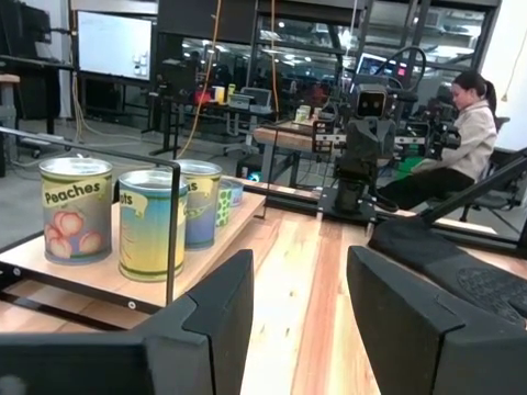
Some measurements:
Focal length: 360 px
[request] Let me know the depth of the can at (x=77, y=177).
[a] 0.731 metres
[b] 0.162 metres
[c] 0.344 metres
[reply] c
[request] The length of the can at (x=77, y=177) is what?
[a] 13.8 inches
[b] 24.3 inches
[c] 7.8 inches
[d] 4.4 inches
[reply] d
